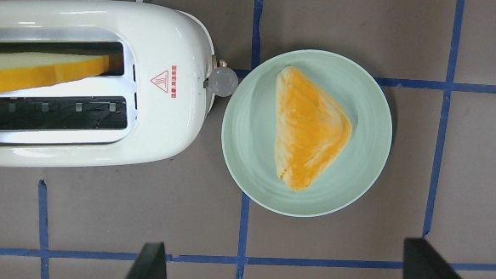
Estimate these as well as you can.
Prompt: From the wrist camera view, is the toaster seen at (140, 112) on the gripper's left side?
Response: Yes.

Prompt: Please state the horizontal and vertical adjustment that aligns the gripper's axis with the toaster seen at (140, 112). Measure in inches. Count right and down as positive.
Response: -3.9, -1.6

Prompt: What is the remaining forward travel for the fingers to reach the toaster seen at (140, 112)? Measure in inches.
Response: 6.0

